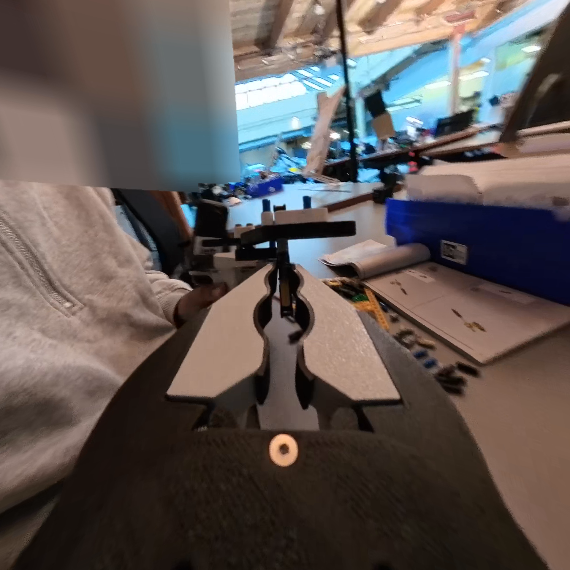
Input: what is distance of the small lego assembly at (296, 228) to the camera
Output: 140 millimeters.
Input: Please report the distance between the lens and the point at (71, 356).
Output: 203 millimeters.
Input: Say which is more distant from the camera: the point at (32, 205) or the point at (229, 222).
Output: The point at (229, 222).
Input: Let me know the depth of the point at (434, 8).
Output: 4925 millimeters.
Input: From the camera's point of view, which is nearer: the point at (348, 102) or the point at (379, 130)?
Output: The point at (348, 102).
